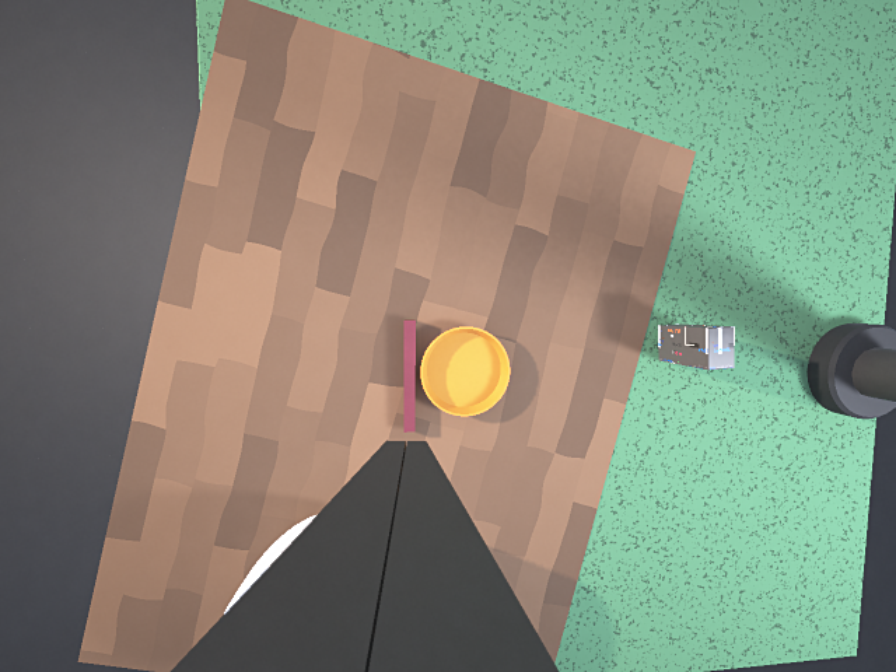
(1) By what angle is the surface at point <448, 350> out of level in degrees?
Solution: 0
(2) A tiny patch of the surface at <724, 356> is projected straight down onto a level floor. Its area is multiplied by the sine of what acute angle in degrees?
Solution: 90
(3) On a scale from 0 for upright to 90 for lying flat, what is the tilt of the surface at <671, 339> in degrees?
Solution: 0
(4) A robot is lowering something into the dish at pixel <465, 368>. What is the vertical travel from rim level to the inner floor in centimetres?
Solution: 1
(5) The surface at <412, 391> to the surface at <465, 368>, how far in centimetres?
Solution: 5
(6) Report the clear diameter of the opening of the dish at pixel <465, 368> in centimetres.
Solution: 7
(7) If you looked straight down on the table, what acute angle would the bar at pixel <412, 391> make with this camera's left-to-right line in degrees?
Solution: 90
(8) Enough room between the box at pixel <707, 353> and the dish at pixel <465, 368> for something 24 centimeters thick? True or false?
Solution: false
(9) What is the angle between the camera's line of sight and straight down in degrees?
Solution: 7
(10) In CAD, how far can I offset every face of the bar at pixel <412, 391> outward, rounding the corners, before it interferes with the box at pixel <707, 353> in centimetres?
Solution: 22
